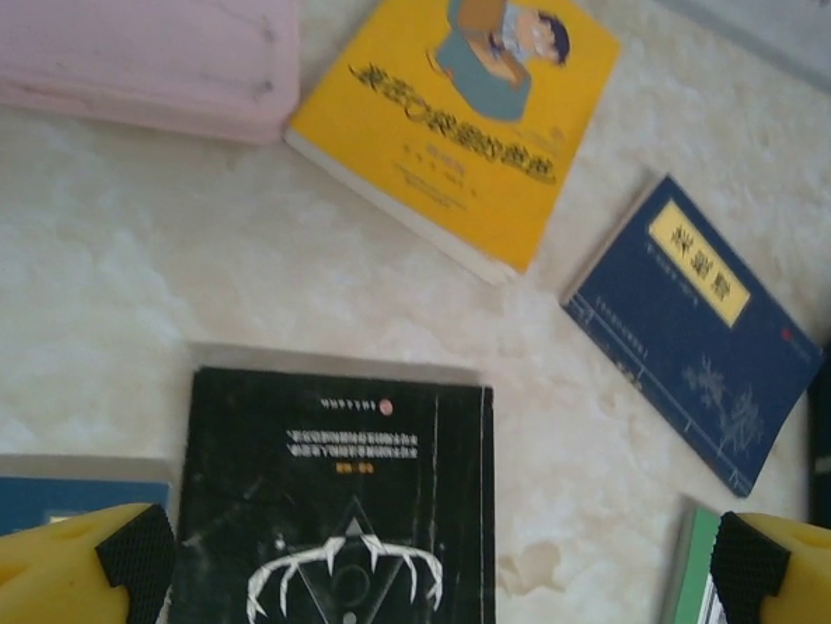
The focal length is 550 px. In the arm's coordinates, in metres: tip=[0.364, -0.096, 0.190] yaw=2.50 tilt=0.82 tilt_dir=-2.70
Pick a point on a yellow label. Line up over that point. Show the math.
Yellow label: at (699, 262)
Spot straight below the gripper: (271, 498)
Gap right in the picture ≈ 0.273 m
Gap up in the picture ≈ 0.153 m
Picture right, in the arm's axes = (cos(yaw), sin(yaw)) = (cos(2.50), sin(2.50)) = (-0.801, 0.598)
Picture up, in the arm's axes = (-sin(yaw), cos(yaw)) = (-0.598, -0.801)
Move = gap right × picture right + gap up × picture up = 0.273 × (-0.801, 0.598) + 0.153 × (-0.598, -0.801) = (-0.310, 0.041) m
Target = tip + move = (0.364, -0.096) + (-0.310, 0.041) = (0.054, -0.055) m
Distance to move = √((-0.310)² + 0.041²) = 0.313 m
Lined up before the move (within 0.02 m)? 0.313 ≥ 0.02, so no
